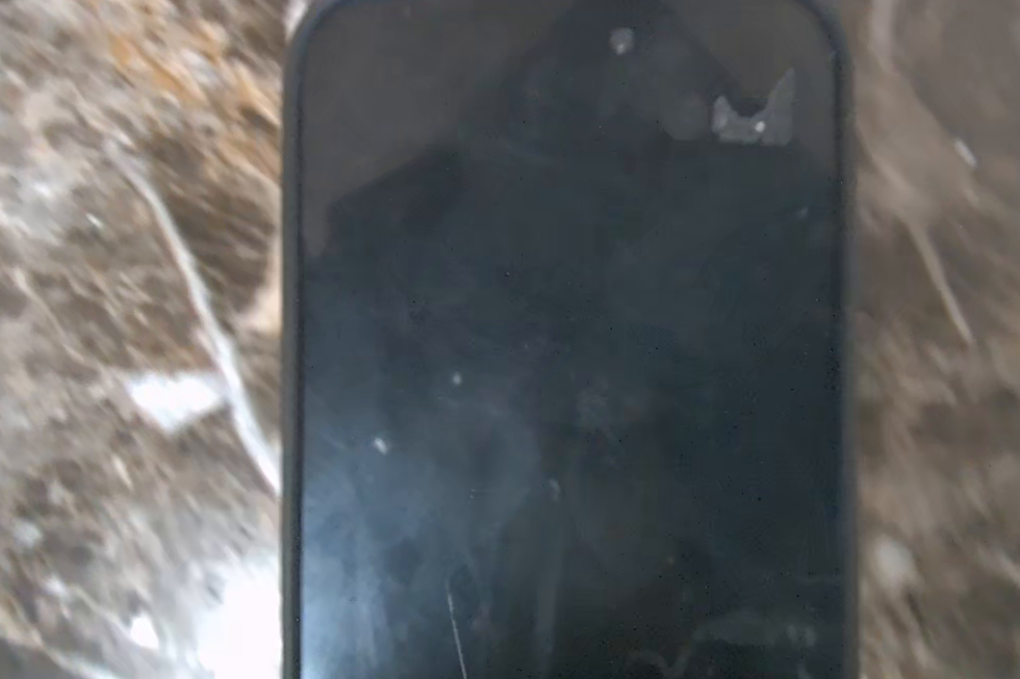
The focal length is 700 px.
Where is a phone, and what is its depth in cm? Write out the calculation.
Position in the image: (570, 614)
Opposite edges: (285, 522), (851, 520)
Size in the image = √((851 - 285)² + (522 - 520)²) = 566 px
Real size ≈ 7.2 cm
Depth = focal length × real size / size in the image = 700 × 7.2 / 566 = 8.9 cm
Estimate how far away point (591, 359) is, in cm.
9.0
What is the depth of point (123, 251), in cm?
10.6
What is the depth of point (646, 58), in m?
0.090
